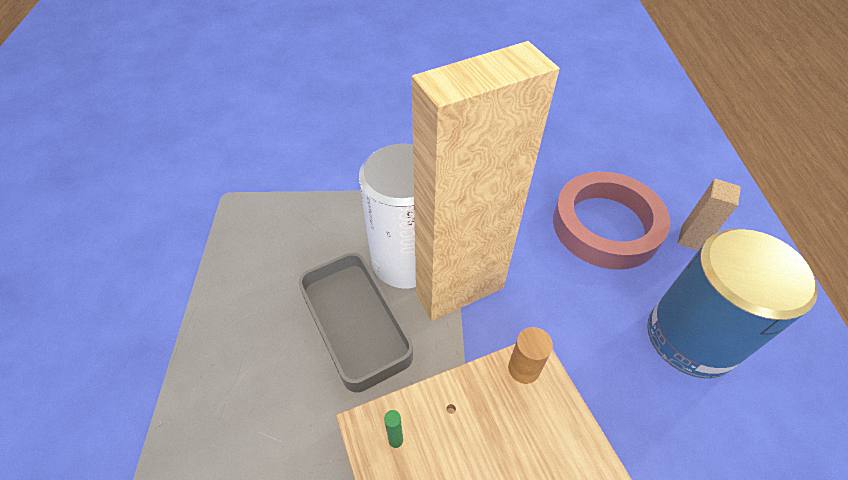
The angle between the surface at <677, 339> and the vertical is 0°.
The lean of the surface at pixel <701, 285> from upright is 0°.
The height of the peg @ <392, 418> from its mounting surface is 4.9 cm.
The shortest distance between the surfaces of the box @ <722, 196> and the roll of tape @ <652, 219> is 1.6 cm.
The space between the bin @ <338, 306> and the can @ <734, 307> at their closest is 20.2 cm.
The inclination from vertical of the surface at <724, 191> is 90°.
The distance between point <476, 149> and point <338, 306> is 21.5 cm.
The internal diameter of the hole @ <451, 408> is 0.7 cm.
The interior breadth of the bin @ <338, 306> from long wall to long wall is 5.6 cm.
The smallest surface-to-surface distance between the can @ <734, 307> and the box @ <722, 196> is 6.3 cm.
